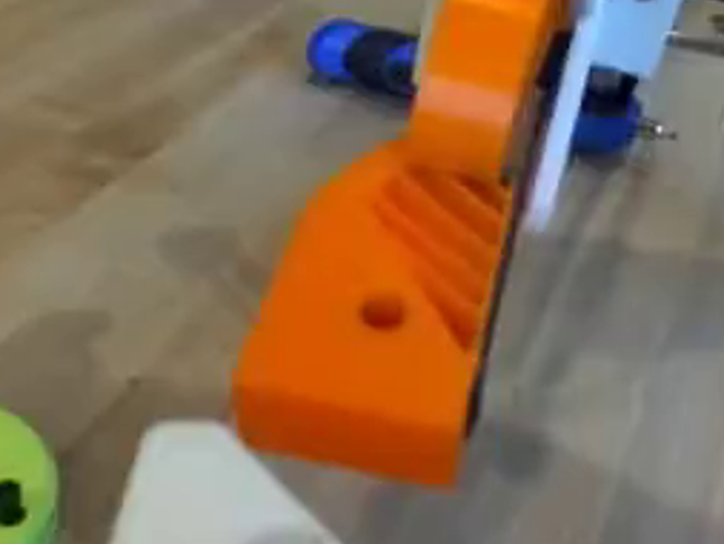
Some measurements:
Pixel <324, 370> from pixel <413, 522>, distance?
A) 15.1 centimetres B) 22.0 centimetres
B
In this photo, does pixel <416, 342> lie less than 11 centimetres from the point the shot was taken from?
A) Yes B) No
B
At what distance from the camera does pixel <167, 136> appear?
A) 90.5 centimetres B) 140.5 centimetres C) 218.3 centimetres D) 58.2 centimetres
D
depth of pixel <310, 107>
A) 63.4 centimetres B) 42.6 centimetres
A
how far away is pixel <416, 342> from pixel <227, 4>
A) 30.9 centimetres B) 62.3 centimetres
B
